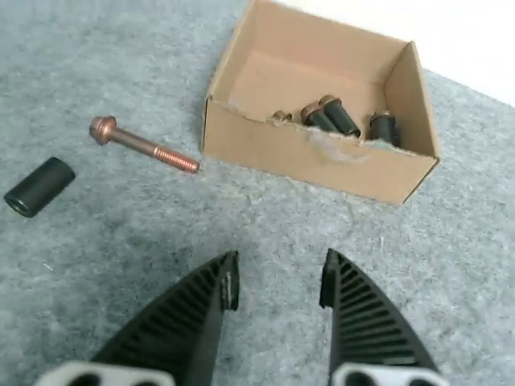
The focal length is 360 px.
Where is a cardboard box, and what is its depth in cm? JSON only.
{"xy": [288, 56], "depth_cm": 34.9}
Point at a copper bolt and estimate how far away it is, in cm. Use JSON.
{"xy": [105, 129], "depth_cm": 23.8}
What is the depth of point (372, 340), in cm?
8.6
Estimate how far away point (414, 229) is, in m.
0.252
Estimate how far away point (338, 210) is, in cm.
24.9
